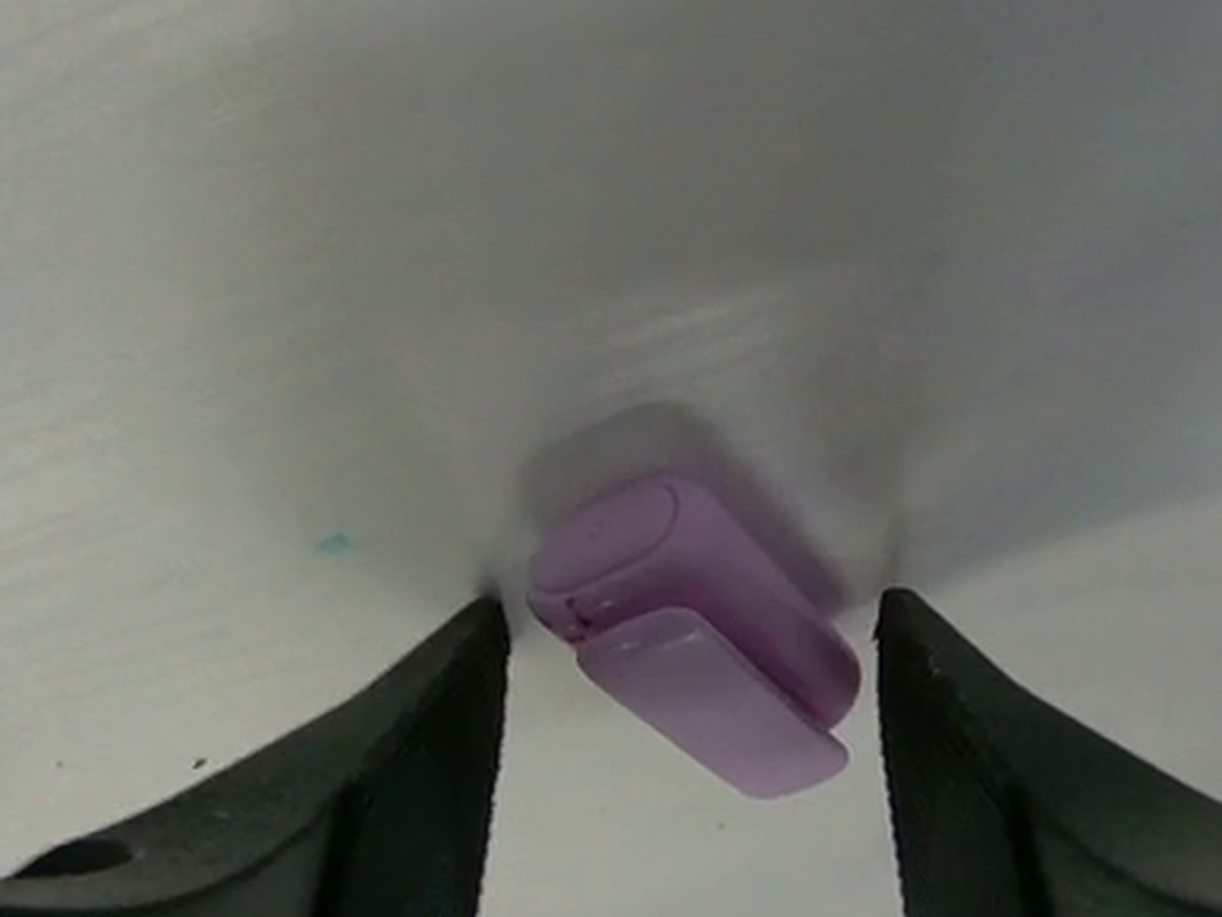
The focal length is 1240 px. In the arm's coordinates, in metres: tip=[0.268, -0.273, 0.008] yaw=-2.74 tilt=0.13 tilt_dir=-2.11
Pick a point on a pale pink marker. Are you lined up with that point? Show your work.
Pale pink marker: at (688, 625)
Spot straight below the gripper: (680, 613)
Error right in the picture ≈ -0.001 m
Error up in the picture ≈ 0.017 m
Picture right, in the arm's axes = (cos(yaw), sin(yaw)) = (cos(-2.74), sin(-2.74)) = (-0.920, -0.391)
Picture up, in the arm's axes = (-sin(yaw), cos(yaw)) = (0.391, -0.920)
Move = error right * picture right + error up * picture up = -0.001 * (-0.920, -0.391) + 0.017 * (0.391, -0.920) = (0.008, -0.015) m
Goal = tip + move = (0.268, -0.273) + (0.008, -0.015) = (0.276, -0.288) m
Length of the move = sqrt(0.008^2 + (-0.015)^2) = 0.017 m
Lined up (within 0.02 m)? 0.017 < 0.02, so yes
